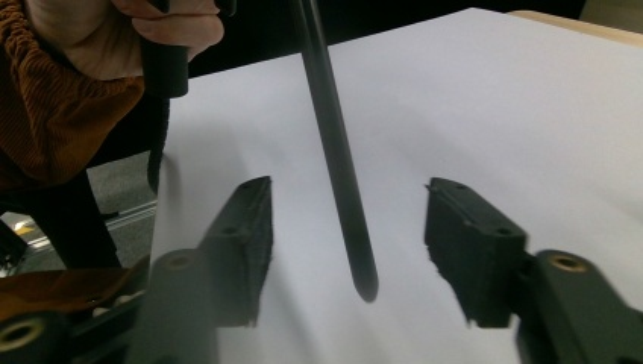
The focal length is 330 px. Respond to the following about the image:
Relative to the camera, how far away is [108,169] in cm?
160.8

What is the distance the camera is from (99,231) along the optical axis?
0.425 metres

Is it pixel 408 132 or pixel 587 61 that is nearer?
pixel 408 132

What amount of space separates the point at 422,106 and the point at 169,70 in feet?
0.749

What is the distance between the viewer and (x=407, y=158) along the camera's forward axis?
26.0cm

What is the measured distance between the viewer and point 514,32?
1.391 feet

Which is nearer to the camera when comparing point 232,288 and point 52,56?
point 232,288

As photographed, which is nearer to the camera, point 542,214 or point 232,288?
point 232,288

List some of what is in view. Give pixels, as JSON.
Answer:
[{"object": "black handle", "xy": [338, 152]}]

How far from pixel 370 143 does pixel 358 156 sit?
21mm

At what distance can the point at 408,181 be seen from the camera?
0.239 m

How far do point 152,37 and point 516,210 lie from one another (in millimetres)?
229

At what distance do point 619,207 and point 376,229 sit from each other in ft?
0.472

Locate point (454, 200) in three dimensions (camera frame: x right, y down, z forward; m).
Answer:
(0.035, 0.005, 0.085)

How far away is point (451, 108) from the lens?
30.8cm

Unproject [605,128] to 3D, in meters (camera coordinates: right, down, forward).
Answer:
(0.220, -0.041, 0.252)

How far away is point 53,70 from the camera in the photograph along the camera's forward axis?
0.632 ft

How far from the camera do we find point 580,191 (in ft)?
0.682
